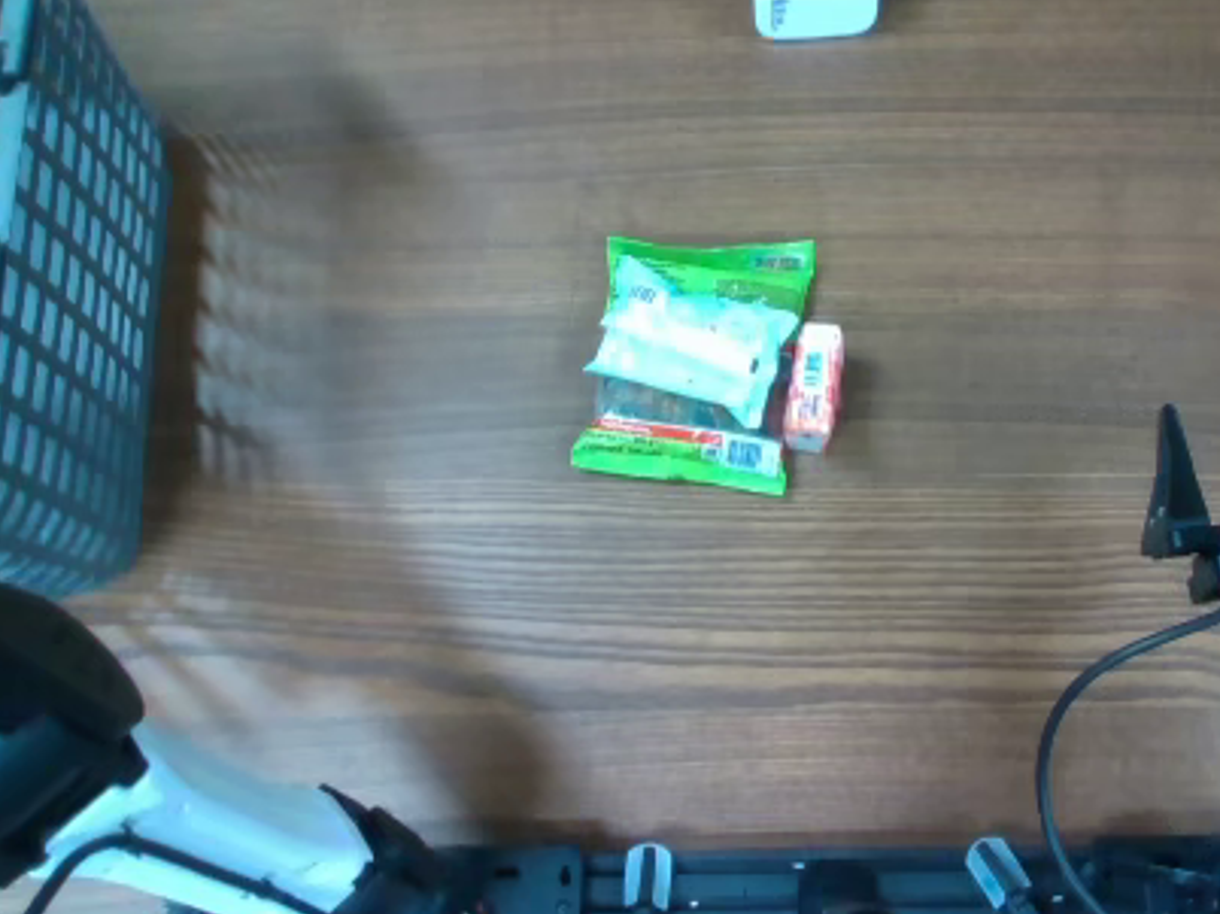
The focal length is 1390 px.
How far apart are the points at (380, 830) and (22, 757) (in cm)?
26.1
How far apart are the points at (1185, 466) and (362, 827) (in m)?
0.455
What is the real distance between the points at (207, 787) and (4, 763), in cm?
12.2
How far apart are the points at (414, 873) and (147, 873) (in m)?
0.180
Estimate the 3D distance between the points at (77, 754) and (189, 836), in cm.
9.6
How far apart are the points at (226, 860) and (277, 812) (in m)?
0.049
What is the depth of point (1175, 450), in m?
0.716
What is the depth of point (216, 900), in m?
0.604
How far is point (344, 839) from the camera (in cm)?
67.0
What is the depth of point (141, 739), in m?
0.531
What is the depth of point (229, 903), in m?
0.611
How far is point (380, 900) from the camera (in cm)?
68.6
